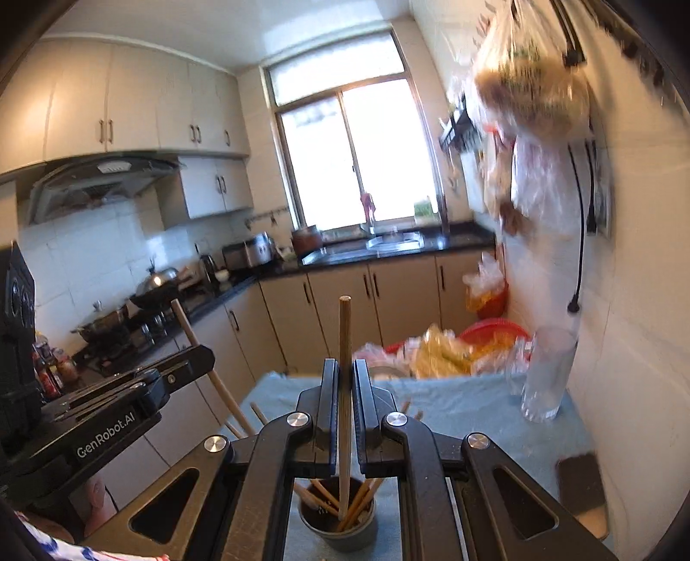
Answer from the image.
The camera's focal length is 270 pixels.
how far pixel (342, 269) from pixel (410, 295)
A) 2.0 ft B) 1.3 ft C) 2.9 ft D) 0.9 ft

B)

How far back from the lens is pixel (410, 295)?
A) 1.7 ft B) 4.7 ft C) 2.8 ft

B)

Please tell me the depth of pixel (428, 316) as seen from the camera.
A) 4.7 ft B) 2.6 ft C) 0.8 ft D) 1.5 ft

A)

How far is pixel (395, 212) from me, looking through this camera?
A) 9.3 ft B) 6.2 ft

B)

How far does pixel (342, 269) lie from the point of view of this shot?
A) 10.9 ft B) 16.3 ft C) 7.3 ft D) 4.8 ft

D)

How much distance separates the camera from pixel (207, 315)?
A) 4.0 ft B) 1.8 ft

A)

